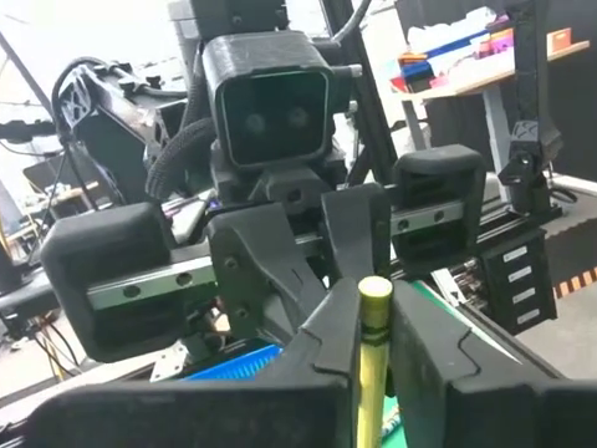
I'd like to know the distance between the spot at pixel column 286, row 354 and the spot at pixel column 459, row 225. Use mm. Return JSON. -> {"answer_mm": 160}
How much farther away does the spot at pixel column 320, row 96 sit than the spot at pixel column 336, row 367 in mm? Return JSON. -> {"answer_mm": 106}
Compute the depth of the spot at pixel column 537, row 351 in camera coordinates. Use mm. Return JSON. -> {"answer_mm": 1474}
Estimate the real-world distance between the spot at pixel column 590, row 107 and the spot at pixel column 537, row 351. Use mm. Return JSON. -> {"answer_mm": 1685}
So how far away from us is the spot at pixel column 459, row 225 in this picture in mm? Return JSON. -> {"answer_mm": 201}
